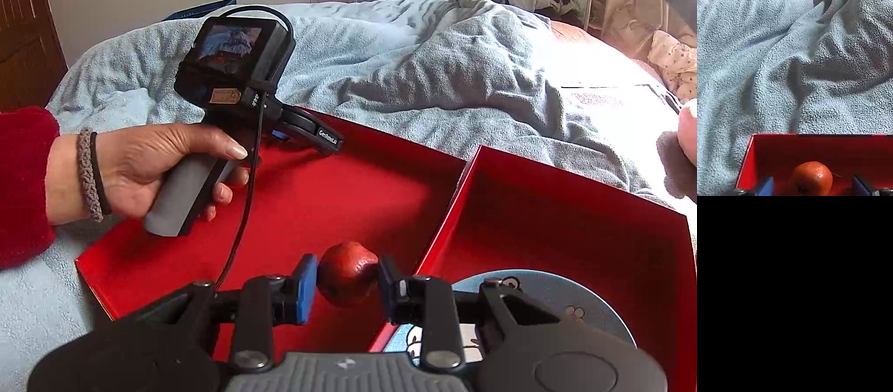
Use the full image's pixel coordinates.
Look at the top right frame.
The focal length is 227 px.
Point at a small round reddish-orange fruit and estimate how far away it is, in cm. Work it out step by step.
Position in the image: (811, 186)
Edges: (792, 173), (829, 194)
Span in the image = √((829 - 792)² + (194 - 173)²) = 43 px
Actual span ≈ 2.7 cm
Depth = focal length · actual span / span in the image = 227 · 2.7 / 43 = 14.3 cm
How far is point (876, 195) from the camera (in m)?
0.104
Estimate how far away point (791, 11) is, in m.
0.347
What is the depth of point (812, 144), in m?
0.168
